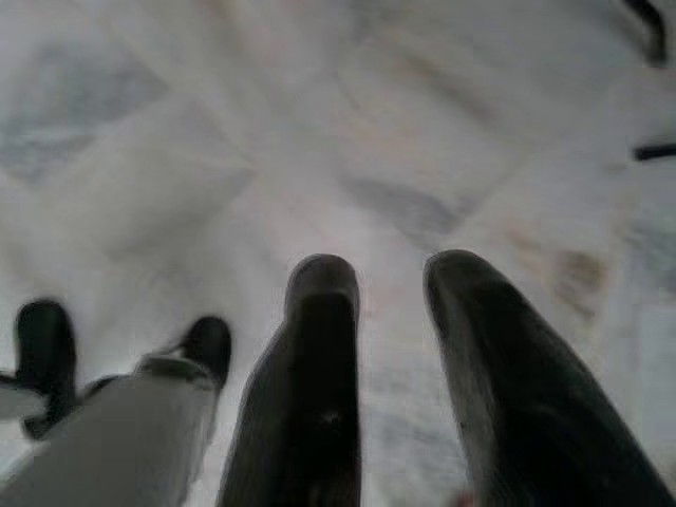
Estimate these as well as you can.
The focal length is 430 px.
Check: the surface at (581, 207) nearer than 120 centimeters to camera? yep
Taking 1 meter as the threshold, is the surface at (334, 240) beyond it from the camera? nope
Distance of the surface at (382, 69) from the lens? 74.6 centimeters
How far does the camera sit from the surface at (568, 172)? 80.8 centimeters
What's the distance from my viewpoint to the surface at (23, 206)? 60.2 centimeters
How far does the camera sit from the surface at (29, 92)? 61.2 centimeters
